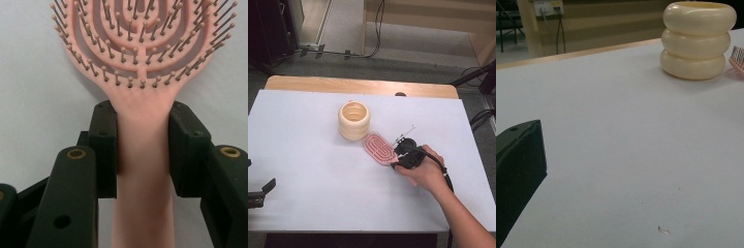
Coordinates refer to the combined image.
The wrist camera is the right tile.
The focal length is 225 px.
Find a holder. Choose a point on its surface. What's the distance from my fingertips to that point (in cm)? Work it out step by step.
Where the fingertips would meet: at (650, 138), depth: about 11.4 cm
Holder: at (698, 41), depth: about 30.8 cm
Ahead = object depth - fingertip depth = 30.8 - 11.4 = 19.4 cm
Right of the fingertips: about 8.4 cm
Down from the fingertips: about -12.1 cm
Straight-line distance = sqrt(ahead^2 + right^2 + down^2) = sqrt(19.4^2 + 8.4^2 + (-12.1)^2) = 24.4 cm
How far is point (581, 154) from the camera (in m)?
0.201
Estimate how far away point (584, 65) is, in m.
0.396
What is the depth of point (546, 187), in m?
0.170
